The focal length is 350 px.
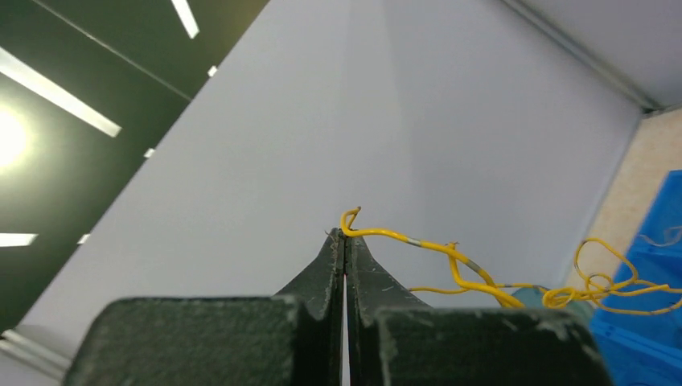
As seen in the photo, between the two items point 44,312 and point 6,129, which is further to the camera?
point 6,129

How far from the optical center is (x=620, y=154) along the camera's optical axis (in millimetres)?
889

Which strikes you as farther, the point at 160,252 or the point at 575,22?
the point at 575,22

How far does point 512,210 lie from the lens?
0.841m

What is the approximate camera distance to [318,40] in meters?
0.800

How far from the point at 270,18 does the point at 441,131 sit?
473mm

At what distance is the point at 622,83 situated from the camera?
0.900 m

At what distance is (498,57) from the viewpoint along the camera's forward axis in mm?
875

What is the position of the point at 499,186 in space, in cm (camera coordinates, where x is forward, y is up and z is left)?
(84.2, 1.7, -37.2)

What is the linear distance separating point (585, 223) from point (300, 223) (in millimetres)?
703

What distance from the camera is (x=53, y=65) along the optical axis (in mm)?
1466

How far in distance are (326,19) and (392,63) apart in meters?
0.187

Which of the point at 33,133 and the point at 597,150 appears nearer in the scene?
the point at 597,150

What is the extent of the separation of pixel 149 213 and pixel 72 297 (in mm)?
205

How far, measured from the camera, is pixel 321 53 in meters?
0.798

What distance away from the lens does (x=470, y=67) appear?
2.819 ft

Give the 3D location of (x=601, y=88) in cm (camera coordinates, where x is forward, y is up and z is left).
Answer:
(91.6, 27.8, -67.9)

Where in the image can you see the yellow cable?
[435, 248]
